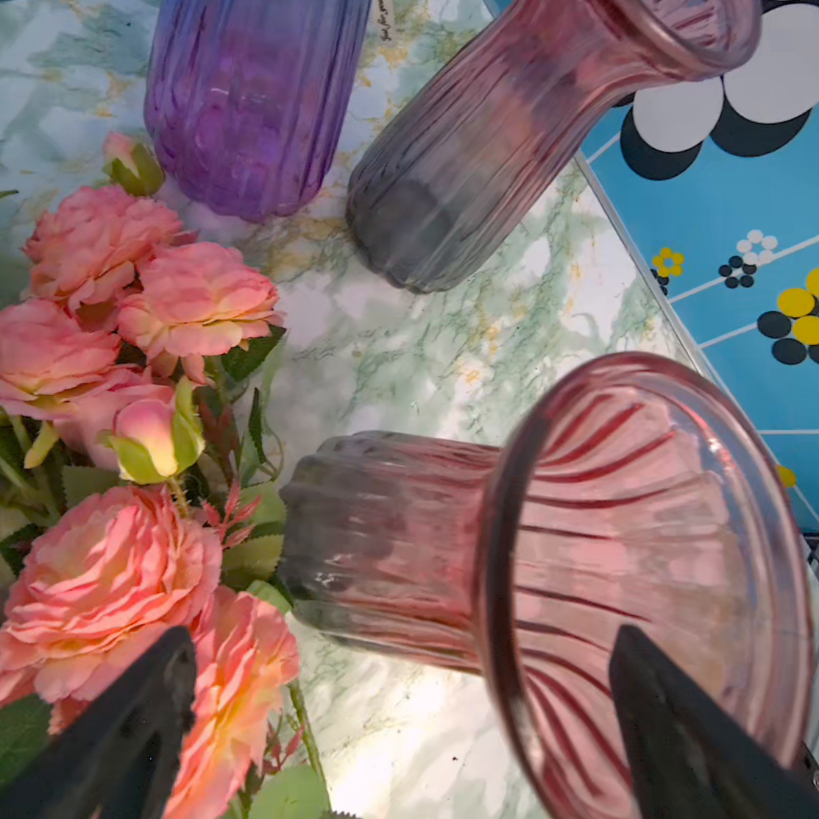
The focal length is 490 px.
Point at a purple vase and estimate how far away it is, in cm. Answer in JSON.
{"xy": [259, 36], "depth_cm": 20.4}
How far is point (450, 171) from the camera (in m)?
0.263
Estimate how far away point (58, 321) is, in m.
0.208
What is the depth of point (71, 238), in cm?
22.1
